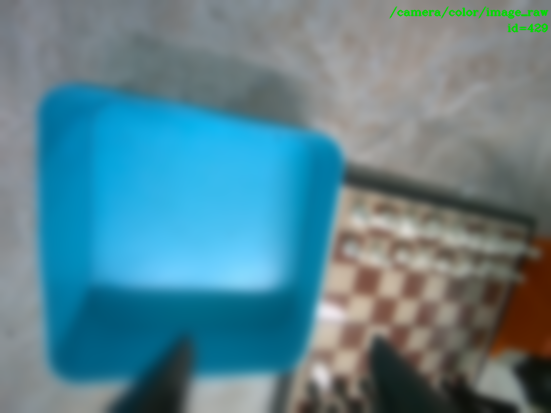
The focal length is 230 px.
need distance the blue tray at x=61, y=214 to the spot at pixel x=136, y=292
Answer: They're about 89mm apart.
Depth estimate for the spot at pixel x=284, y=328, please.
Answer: I'd say 236mm.
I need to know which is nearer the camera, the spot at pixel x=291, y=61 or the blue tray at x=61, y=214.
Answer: The blue tray at x=61, y=214 is closer.
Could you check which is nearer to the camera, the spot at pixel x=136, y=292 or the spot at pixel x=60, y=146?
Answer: The spot at pixel x=60, y=146, I think.
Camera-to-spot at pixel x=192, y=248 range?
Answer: 213mm, roughly.
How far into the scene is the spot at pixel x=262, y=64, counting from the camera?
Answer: About 199mm.
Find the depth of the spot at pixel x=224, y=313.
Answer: The camera is 230mm from the spot at pixel x=224, y=313.
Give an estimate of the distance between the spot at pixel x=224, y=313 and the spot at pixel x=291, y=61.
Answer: Estimated: 228mm.
